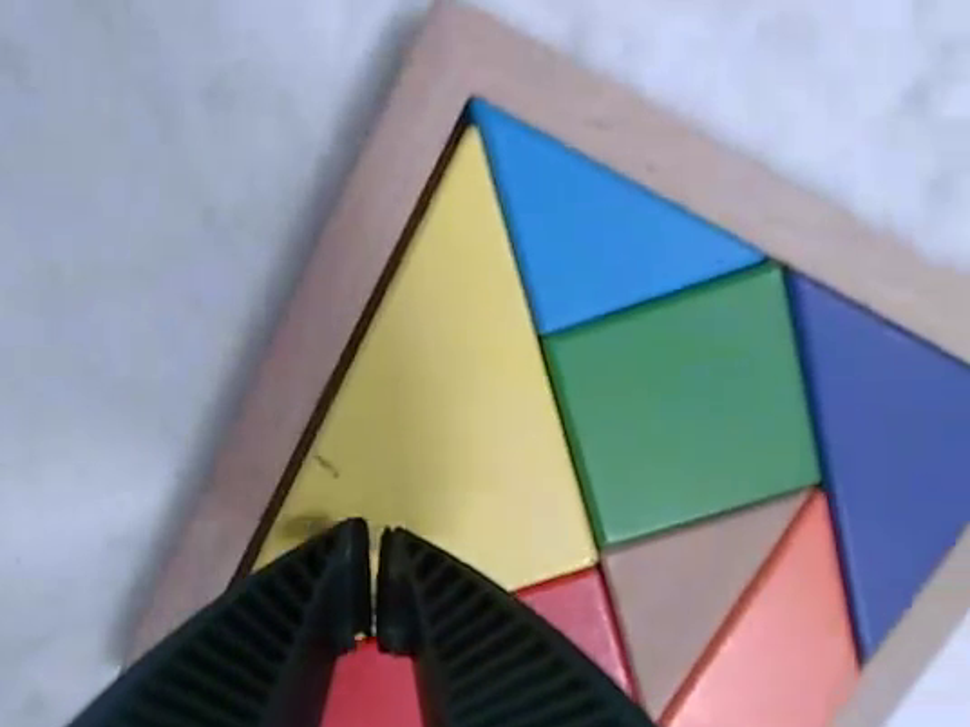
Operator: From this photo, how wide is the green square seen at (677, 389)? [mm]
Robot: 35 millimetres.
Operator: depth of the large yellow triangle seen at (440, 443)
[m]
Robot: 0.125 metres.
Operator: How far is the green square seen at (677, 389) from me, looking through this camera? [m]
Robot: 0.121 metres.
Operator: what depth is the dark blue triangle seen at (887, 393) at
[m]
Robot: 0.122 metres.
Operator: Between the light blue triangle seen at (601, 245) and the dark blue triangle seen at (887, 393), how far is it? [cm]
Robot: 4.9 centimetres.
